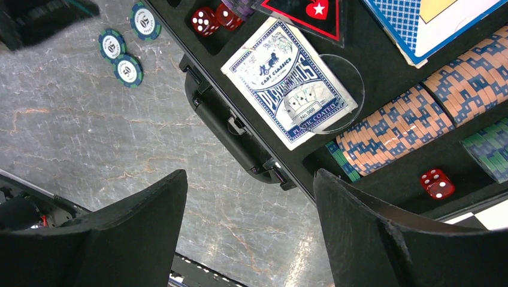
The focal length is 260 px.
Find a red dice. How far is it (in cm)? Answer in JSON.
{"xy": [438, 185], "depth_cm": 20.3}
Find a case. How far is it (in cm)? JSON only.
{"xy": [371, 51], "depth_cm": 17.8}
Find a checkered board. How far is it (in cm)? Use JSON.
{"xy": [424, 23], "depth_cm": 15.7}
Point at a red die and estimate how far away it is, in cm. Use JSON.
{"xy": [228, 19], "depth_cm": 20.9}
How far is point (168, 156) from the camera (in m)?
0.345
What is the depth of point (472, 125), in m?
0.174
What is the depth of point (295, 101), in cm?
19.9
